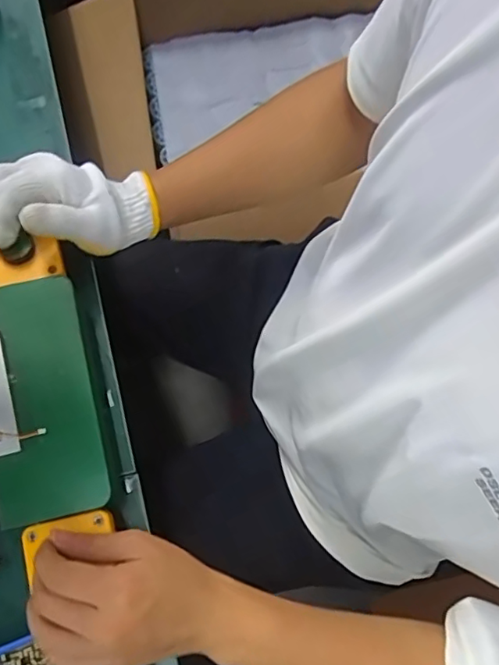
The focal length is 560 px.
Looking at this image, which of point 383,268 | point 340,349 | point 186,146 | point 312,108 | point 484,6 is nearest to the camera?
point 484,6

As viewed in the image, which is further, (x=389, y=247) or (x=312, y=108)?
(x=312, y=108)

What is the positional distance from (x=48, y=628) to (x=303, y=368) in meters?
0.279

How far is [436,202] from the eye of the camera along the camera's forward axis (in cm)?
31.5

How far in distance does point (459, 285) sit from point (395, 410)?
0.297 ft

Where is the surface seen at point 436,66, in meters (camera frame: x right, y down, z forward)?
(0.090, -0.130, 0.307)

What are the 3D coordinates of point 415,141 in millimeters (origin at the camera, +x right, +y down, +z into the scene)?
(85, -99, 322)

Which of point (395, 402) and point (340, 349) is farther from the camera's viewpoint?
point (340, 349)

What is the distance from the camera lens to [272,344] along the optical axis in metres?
0.608

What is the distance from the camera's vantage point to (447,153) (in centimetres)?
30.3

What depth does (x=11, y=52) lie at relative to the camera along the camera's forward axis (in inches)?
24.25

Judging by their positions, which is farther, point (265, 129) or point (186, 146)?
point (186, 146)

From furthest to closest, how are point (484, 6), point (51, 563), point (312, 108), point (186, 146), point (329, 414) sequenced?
point (186, 146)
point (312, 108)
point (329, 414)
point (51, 563)
point (484, 6)

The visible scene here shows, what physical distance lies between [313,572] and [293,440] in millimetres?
186

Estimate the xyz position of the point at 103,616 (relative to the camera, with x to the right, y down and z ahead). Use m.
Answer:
(-0.090, 0.176, 0.323)

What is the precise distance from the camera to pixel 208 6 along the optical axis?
45.54 inches

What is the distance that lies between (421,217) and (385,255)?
4.2 centimetres

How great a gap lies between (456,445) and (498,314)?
6.9 cm

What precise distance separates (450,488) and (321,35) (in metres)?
1.130

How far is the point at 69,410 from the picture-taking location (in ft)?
1.450

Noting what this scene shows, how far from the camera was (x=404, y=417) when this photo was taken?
34.4cm

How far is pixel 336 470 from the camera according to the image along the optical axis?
1.687 ft

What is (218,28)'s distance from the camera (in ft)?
4.017
